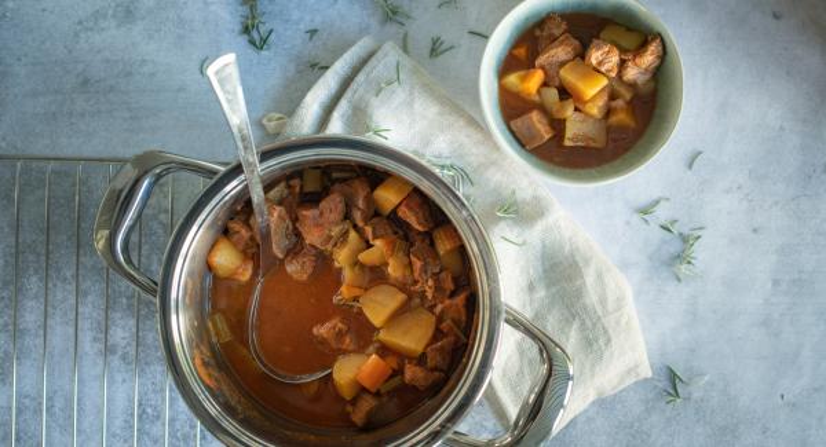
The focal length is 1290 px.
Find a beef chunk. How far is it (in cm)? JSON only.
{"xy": [322, 220], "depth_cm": 94.5}
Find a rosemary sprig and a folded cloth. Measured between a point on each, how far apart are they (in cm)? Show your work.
Rosemary sprig: pixel (687, 253), depth ~ 107.6 cm
Folded cloth: pixel (536, 231), depth ~ 105.5 cm
Offset in the image plane ~ 12.9 cm
Depth offset = 107.6 - 105.5 = 2.1 cm
Total distance = sqrt(offset in the image plane**2 + depth offset**2) = sqrt(12.9**2 + 2.1**2) = 13.1 cm
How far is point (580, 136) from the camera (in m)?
1.018
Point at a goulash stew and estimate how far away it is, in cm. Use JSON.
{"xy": [346, 297], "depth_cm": 95.8}
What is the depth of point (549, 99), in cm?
102.2
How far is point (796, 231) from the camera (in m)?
1.089
